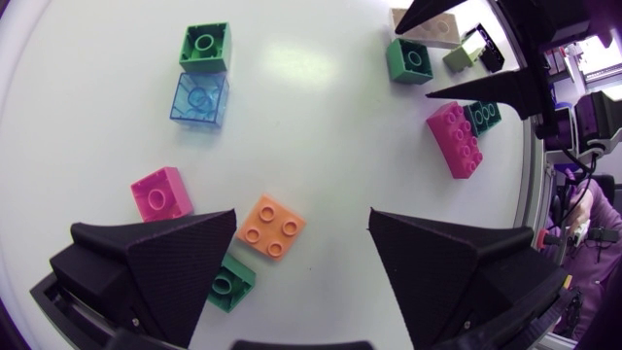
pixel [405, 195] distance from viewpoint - 0.160 meters.
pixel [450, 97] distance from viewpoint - 0.128 meters.
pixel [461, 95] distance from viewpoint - 0.118 meters.
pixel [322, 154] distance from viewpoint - 0.152 meters.
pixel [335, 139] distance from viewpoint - 0.154 meters.
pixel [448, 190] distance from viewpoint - 0.168 meters.
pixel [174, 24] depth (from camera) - 0.141 meters.
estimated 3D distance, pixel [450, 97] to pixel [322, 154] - 0.104 meters.
